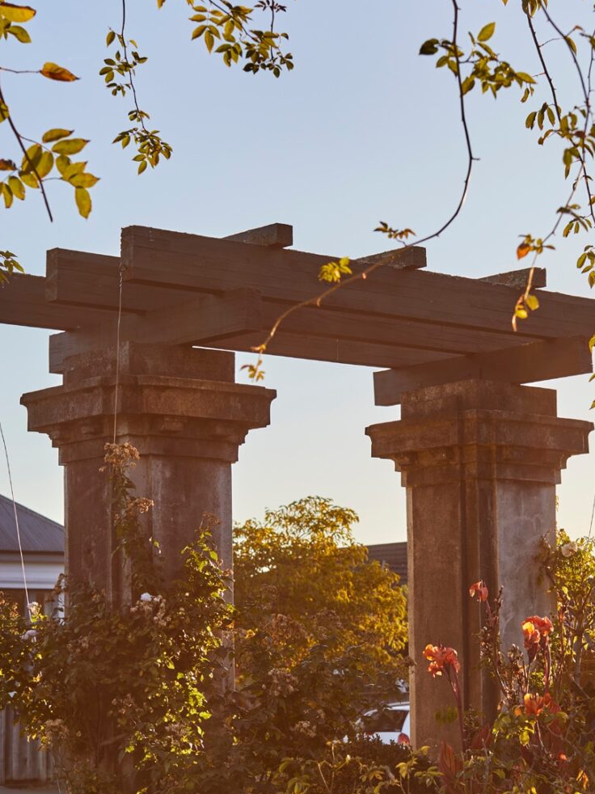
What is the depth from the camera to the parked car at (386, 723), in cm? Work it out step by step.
Edges: (363, 722), (410, 722)
Actual size parallel to the image plane ≈ 29.0 cm
Size in the image = 410 − 363 = 47 px
Focal length ≈ 1370 px
Depth = focal length × actual size ÷ size in the image = 1370 × 29.0 ÷ 47 = 845.3 cm
